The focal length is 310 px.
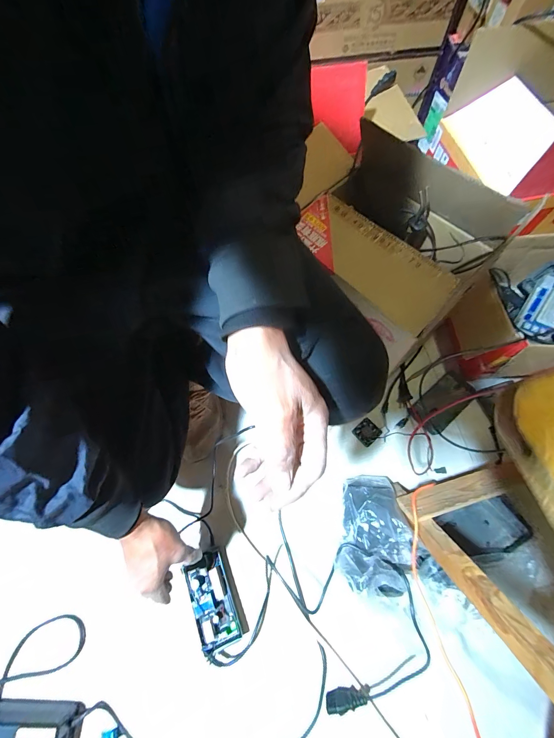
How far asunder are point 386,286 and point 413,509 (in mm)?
382

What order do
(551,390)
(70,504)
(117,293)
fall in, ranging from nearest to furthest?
1. (551,390)
2. (70,504)
3. (117,293)

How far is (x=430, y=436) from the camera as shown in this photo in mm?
697

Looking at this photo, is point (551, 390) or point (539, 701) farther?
point (539, 701)

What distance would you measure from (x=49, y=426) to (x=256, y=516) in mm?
458

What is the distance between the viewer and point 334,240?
0.54m

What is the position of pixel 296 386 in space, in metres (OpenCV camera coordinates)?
(0.015, 0.014, 0.237)

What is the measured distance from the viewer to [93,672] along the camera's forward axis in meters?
0.54

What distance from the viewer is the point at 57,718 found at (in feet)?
1.60

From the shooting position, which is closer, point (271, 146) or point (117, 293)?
point (271, 146)

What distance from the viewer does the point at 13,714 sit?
19.34 inches

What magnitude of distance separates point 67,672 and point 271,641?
1.177 feet

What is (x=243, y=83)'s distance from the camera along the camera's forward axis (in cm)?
23.4

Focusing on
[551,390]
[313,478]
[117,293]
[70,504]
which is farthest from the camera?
[117,293]

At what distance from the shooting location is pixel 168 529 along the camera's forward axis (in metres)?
0.41

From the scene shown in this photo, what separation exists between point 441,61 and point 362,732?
4.657ft

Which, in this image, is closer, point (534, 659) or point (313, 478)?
point (313, 478)

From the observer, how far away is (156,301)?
39.5cm

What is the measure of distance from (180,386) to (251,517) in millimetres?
308

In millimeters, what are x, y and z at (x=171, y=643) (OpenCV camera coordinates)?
(-200, 522, 580)

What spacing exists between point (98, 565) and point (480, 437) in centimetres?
87.3

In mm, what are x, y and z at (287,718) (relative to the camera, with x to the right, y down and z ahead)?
(18, 584, 510)

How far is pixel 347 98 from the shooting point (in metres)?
0.59
